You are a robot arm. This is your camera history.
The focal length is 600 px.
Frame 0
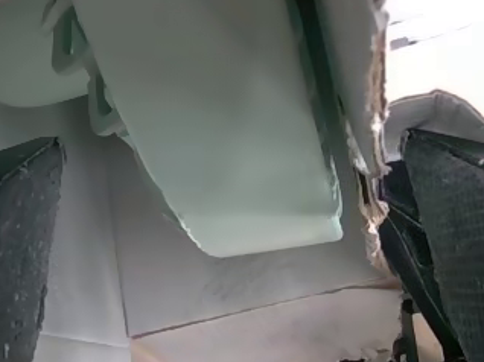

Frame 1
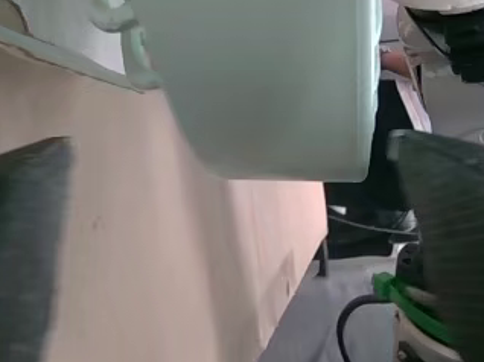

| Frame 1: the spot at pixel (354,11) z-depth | 7 centimeters |
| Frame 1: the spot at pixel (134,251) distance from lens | 18 centimeters |
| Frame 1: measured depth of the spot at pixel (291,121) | 8 centimeters |
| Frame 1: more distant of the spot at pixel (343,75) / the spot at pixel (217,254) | the spot at pixel (217,254) |
